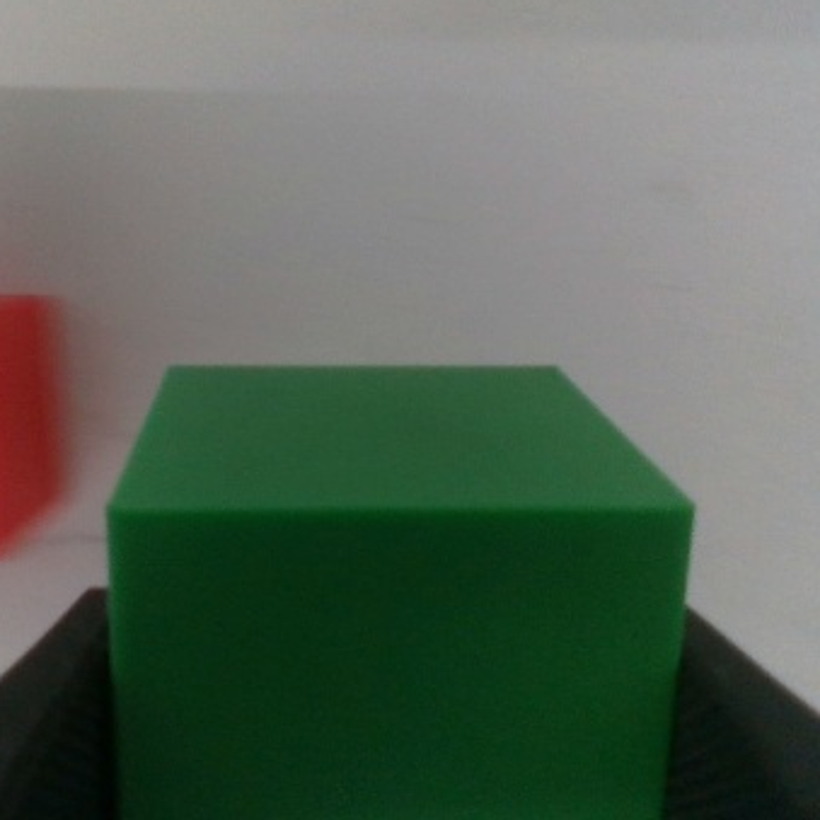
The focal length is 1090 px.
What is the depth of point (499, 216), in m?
0.248
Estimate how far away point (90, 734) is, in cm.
9.8
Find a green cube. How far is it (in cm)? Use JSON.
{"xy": [402, 530], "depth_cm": 9.9}
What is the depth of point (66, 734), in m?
0.091
